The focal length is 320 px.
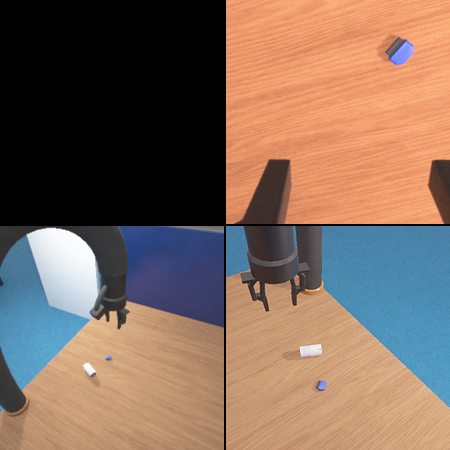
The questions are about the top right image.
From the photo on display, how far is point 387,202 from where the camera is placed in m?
0.472

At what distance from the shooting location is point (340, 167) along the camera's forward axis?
1.451ft

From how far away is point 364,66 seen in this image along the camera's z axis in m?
0.378

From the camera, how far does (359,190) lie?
0.460 meters

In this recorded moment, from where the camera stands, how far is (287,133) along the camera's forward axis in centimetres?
41.5
